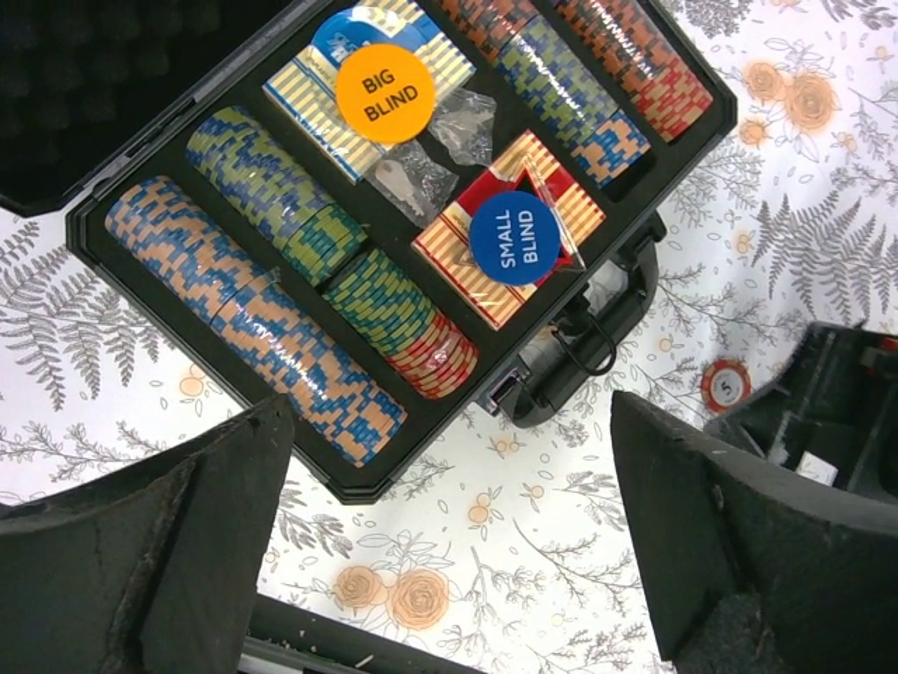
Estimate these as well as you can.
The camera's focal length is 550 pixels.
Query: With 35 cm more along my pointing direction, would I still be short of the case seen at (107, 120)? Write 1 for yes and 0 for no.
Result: 0
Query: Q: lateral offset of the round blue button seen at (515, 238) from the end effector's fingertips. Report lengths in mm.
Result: Something like 32 mm right.
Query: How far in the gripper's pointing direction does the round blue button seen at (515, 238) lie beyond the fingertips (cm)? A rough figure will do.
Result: It's 14 cm.
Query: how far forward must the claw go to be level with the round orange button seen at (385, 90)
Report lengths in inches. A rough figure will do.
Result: The round orange button seen at (385, 90): 7 in.
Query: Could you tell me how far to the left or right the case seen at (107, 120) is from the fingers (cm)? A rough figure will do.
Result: My estimate is 16 cm left.
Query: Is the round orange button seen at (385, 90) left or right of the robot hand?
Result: It's left for the round orange button seen at (385, 90).
